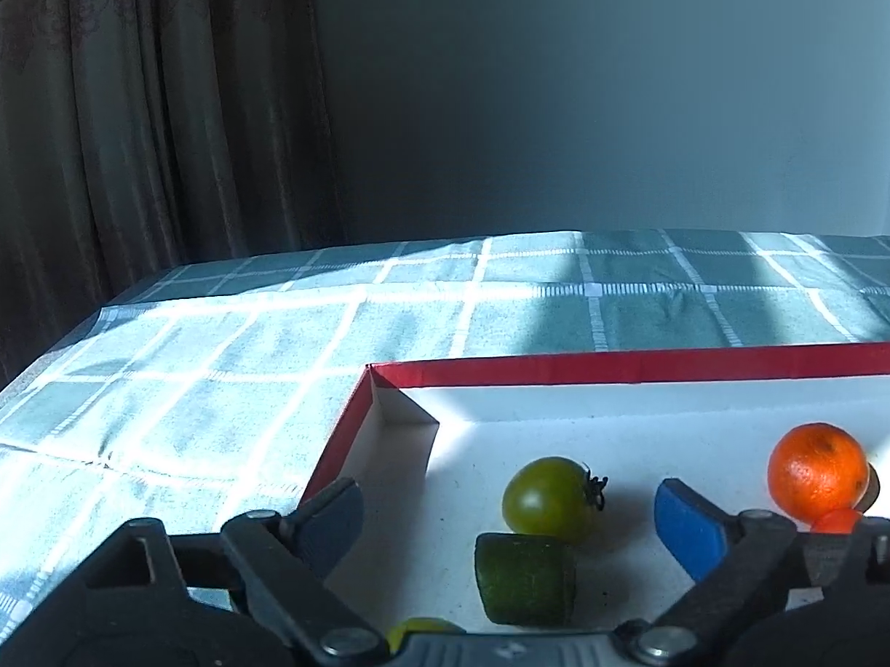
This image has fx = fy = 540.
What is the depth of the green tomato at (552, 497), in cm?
20.0
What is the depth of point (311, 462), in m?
0.249
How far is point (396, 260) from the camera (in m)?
0.505
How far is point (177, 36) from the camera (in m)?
0.667
